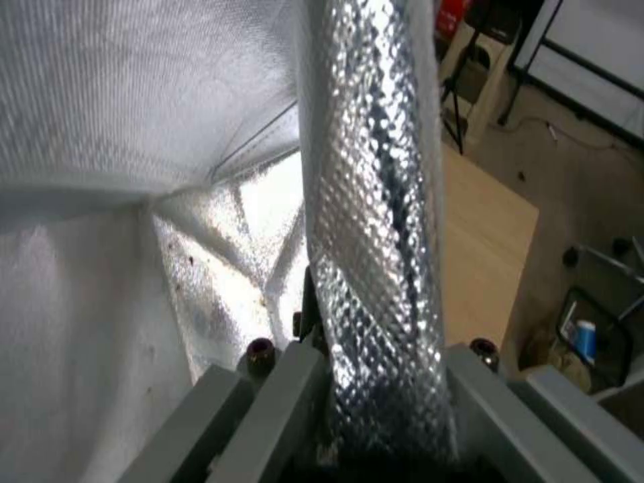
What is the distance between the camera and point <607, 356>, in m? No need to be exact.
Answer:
1.2
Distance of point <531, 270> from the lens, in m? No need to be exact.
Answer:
1.7
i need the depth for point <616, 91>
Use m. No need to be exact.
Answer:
2.1
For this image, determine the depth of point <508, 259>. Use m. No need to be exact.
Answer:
0.6
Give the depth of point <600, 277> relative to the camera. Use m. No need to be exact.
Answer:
1.8
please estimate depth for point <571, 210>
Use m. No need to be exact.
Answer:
2.0
